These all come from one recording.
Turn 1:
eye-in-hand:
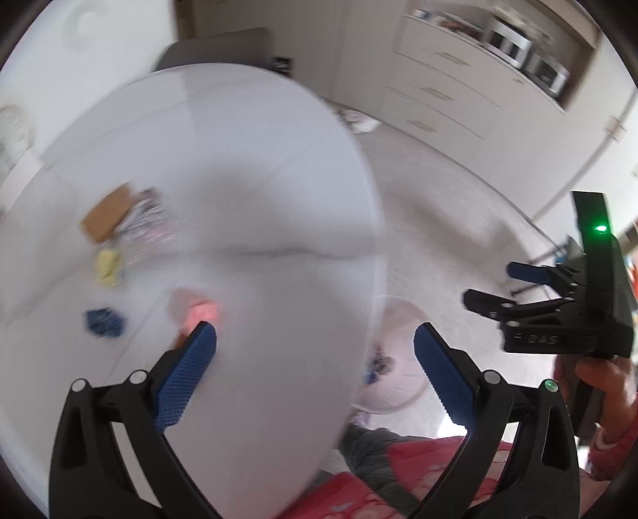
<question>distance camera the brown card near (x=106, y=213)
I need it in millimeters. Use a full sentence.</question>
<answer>The brown card near (x=106, y=213) has a depth from the camera of 228 mm.</answer>
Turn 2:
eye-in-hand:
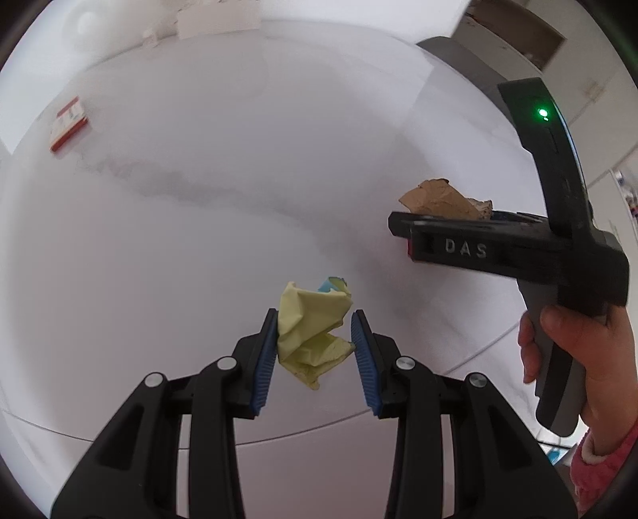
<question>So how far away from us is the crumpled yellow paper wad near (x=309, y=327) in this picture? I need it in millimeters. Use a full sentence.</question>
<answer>Looking through the camera, the crumpled yellow paper wad near (x=309, y=327) is about 109 mm away.</answer>
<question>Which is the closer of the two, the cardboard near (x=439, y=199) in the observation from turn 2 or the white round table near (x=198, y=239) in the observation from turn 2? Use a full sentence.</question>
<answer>Comparing how far the cardboard near (x=439, y=199) in the observation from turn 2 and the white round table near (x=198, y=239) in the observation from turn 2 are from the camera, the nearer is the cardboard.</answer>
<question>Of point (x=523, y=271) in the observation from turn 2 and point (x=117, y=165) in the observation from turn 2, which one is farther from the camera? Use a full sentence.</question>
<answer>Of the pair point (x=117, y=165) in the observation from turn 2 and point (x=523, y=271) in the observation from turn 2, the one farther out is point (x=117, y=165) in the observation from turn 2.</answer>
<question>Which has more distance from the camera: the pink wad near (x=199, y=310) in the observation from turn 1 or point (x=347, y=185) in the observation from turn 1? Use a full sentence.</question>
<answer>Of the pair point (x=347, y=185) in the observation from turn 1 and the pink wad near (x=199, y=310) in the observation from turn 1, the one farther out is point (x=347, y=185) in the observation from turn 1.</answer>
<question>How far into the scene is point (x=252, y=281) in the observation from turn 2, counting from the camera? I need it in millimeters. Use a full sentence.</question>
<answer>The camera is separated from point (x=252, y=281) in the observation from turn 2 by 184 mm.</answer>
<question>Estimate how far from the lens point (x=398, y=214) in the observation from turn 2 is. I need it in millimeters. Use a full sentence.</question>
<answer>Along the camera's viewing axis, point (x=398, y=214) in the observation from turn 2 is 174 mm out.</answer>
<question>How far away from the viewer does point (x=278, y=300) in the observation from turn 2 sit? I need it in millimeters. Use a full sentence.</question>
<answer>The camera sees point (x=278, y=300) in the observation from turn 2 at a depth of 183 mm.</answer>
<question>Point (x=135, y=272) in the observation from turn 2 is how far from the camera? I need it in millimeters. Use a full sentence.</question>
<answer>The picture puts point (x=135, y=272) in the observation from turn 2 at a depth of 168 mm.</answer>
